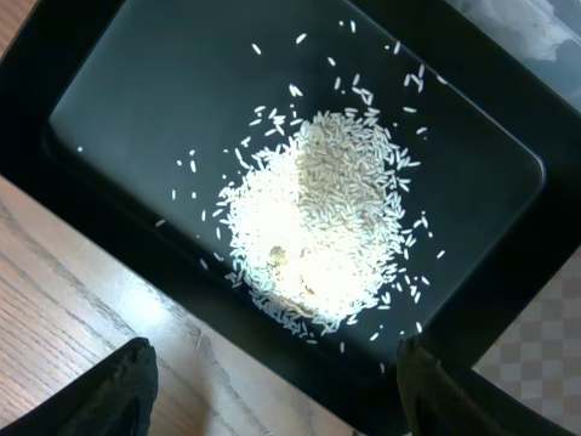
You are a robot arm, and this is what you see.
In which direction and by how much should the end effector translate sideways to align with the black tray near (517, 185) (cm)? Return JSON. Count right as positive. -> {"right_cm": 13.9}
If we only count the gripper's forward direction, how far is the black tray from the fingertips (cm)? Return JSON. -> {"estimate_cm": 13.8}
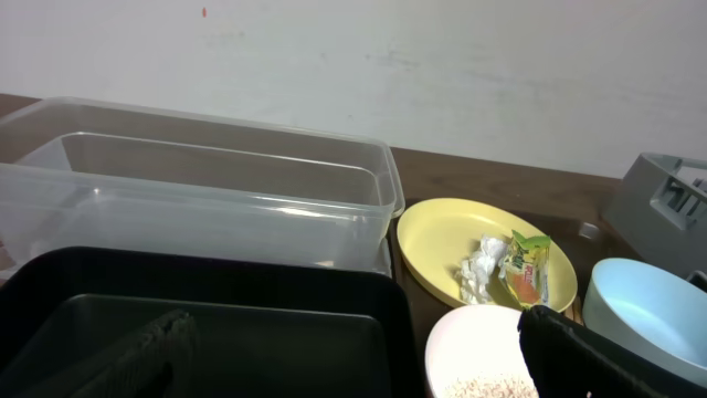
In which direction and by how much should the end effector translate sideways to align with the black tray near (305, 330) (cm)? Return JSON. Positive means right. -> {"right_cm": -4.0}
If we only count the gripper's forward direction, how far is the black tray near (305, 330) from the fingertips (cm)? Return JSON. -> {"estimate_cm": 13.7}
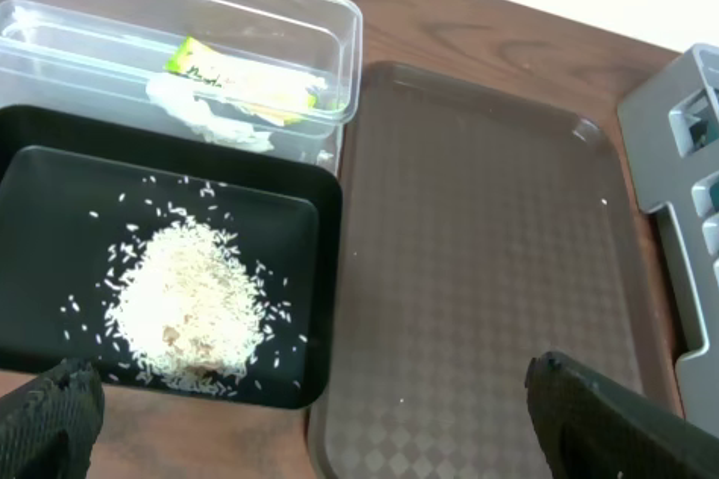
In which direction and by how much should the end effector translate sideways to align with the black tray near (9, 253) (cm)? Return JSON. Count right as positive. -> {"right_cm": -21.6}
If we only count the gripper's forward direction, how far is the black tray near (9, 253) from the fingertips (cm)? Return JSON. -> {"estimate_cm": 22.8}
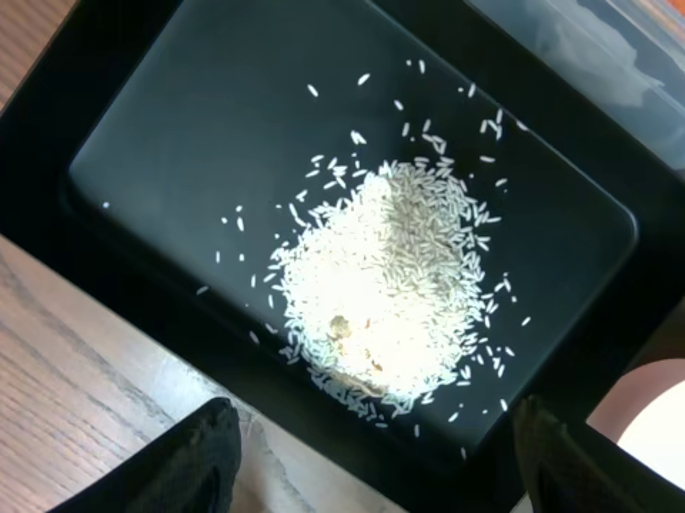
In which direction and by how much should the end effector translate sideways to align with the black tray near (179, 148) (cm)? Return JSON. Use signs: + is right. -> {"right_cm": -9.3}
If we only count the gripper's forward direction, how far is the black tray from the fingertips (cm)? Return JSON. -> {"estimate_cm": 15.1}
